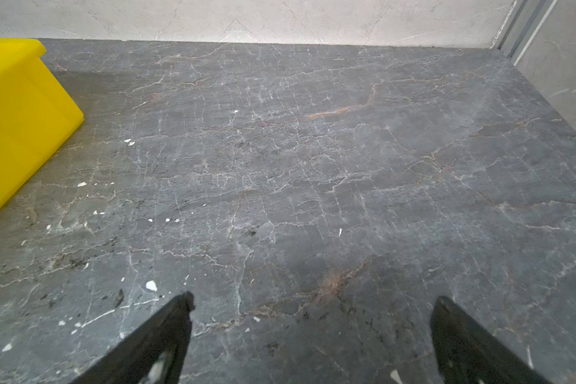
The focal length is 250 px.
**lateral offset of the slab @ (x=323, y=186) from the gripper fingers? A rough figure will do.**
right 1 centimeter

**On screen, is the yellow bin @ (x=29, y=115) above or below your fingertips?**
above

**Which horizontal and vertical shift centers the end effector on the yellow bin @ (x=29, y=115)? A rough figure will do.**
left 24 centimeters, then up 3 centimeters

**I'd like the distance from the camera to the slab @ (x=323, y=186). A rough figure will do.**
22 centimeters

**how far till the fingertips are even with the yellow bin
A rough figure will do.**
15 centimeters

